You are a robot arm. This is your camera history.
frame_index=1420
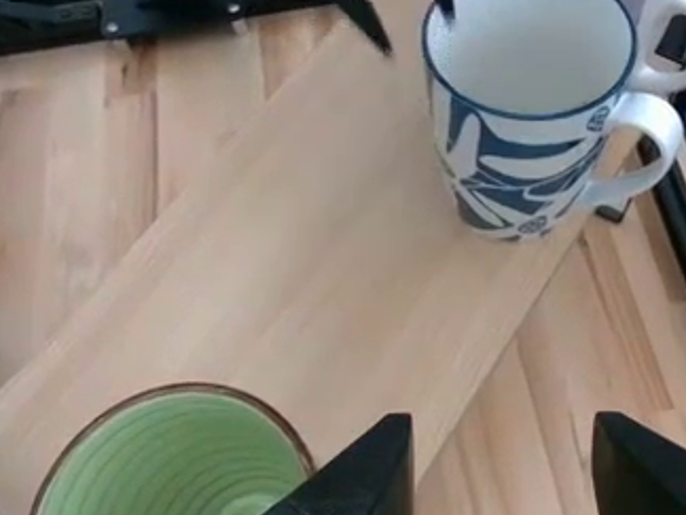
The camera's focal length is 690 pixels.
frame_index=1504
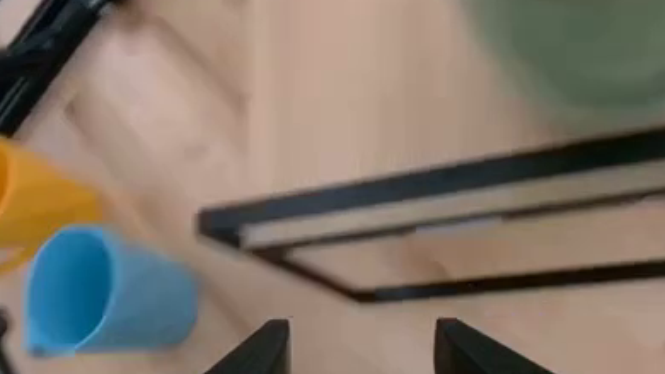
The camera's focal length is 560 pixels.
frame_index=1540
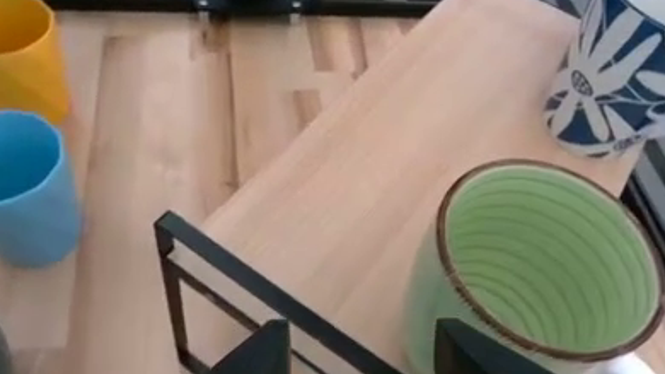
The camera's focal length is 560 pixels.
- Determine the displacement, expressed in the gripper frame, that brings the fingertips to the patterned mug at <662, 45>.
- Right by 181mm, up by 52mm, forward by 226mm.
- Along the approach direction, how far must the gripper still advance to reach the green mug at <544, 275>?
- 138mm.
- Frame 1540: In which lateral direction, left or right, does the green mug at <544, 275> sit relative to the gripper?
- Right.
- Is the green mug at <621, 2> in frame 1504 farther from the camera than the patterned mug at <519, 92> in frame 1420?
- No.
